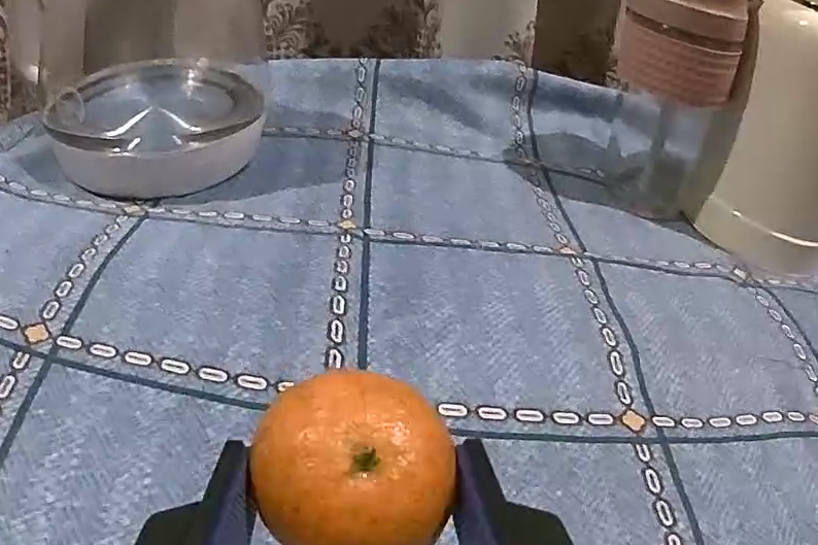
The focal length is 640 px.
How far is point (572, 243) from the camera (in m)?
0.362
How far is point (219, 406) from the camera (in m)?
0.233
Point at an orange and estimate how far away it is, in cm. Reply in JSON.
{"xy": [350, 453], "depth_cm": 10.4}
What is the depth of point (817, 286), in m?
0.358
